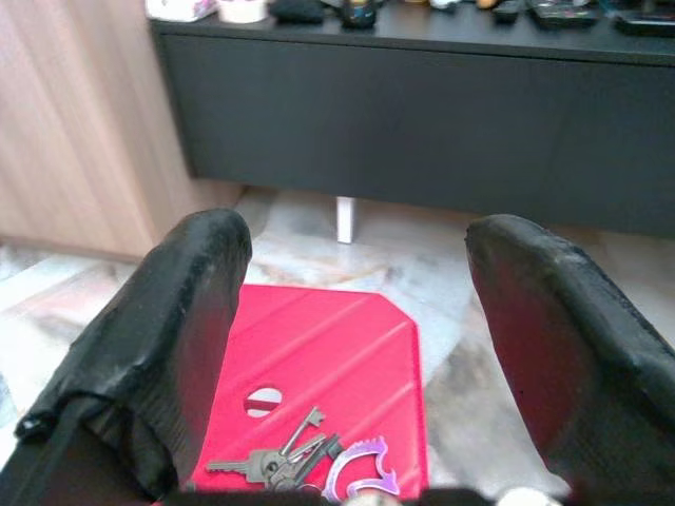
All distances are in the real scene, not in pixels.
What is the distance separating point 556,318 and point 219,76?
91.3 centimetres

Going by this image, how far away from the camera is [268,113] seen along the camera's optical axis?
888 mm

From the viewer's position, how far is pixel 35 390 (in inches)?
33.30

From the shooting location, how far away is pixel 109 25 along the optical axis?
0.745 m

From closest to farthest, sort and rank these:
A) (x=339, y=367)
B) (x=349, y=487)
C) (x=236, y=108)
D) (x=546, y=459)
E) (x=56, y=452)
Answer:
1. (x=56, y=452)
2. (x=546, y=459)
3. (x=349, y=487)
4. (x=339, y=367)
5. (x=236, y=108)

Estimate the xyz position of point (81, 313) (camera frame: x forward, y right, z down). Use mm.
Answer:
(994, -598, 161)

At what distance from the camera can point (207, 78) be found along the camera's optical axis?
872 mm

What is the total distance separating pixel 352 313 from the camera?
18.52 inches

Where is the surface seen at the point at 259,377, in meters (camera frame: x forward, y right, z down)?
(0.430, -0.078, 0.134)

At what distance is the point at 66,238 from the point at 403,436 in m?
0.996

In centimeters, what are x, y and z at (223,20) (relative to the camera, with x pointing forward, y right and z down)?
(82.6, -22.1, -43.7)

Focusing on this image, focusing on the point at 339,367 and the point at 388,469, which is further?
the point at 339,367

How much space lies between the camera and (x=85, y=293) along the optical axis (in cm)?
104.3

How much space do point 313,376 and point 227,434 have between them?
0.316 ft

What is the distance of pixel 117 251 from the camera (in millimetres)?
1028

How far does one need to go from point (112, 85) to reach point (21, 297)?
0.610 metres

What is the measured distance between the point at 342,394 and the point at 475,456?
471 mm

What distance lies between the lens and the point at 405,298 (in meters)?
1.027

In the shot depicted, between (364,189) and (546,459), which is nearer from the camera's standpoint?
(546,459)

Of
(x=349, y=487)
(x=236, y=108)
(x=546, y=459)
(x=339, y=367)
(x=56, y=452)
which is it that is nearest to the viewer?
(x=56, y=452)

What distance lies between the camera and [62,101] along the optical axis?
2.581ft

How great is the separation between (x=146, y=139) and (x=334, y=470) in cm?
76.0

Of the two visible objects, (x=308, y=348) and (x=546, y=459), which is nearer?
(x=546, y=459)
